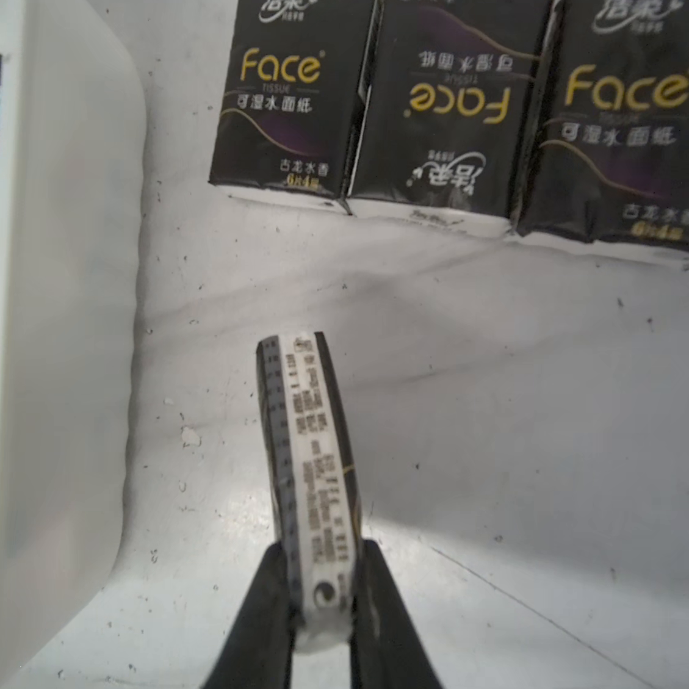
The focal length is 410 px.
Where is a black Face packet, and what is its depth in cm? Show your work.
Position in the image: (462, 28)
Endpoints: (372, 83), (525, 110)
Apparent size = sqrt((525 - 372)^2 + (110 - 83)^2) = 155 px
Actual size: about 4.3 cm
Depth = focal length * actual size / apparent size = 410 * 4.3 / 155 = 11.4 cm
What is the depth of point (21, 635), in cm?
11.0
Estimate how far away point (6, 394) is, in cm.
10.3
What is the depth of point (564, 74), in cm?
10.8
